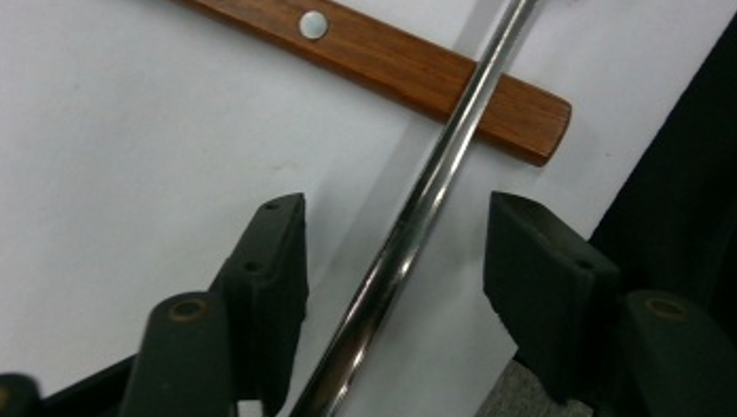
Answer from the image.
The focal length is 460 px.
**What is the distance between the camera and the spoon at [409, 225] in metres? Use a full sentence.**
From where the picture was taken, the spoon at [409, 225] is about 0.097 meters away.

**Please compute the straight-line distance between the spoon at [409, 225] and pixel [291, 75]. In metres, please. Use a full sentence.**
Going straight from the spoon at [409, 225] to pixel [291, 75] covers 0.048 meters.

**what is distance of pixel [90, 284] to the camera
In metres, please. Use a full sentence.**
Looking through the camera, pixel [90, 284] is about 0.119 meters away.

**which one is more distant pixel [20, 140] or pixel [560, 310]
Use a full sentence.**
Of pixel [20, 140] and pixel [560, 310], the more distant from the viewpoint is pixel [20, 140].

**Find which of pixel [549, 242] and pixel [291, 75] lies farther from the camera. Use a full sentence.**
For pixel [549, 242] versus pixel [291, 75], the deeper object is pixel [291, 75].

